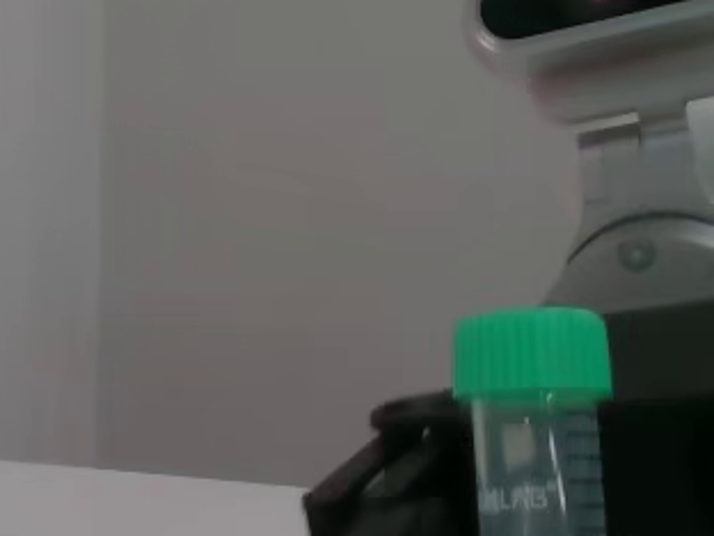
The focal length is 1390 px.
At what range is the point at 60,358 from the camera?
1.098 meters

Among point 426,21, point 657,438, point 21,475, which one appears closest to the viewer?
point 657,438

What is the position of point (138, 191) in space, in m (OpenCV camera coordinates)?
(-0.184, -0.065, 1.162)

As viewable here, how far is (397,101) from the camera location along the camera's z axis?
1.132m

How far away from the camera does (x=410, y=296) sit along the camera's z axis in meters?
1.172

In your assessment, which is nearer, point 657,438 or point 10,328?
point 657,438

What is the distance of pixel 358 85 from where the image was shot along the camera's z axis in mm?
1130

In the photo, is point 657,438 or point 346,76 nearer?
point 657,438

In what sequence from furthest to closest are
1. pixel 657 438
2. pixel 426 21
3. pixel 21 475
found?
pixel 426 21, pixel 21 475, pixel 657 438

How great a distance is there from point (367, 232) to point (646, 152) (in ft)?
2.479

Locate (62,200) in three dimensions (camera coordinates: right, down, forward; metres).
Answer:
(-0.228, -0.053, 1.068)

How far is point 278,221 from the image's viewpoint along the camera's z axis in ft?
3.813

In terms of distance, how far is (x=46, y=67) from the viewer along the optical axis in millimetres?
1006

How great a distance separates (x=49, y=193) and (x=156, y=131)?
142mm

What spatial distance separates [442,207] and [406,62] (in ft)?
0.400

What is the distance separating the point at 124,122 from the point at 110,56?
0.184ft

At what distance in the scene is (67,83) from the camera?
105.4 centimetres

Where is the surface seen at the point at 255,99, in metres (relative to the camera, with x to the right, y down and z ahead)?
(-0.083, -0.138, 1.137)

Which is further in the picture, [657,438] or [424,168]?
[424,168]

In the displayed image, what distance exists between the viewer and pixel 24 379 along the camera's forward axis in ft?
3.344

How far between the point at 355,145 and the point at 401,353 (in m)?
0.182

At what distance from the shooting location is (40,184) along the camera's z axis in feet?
3.323

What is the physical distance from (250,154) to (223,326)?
152 millimetres
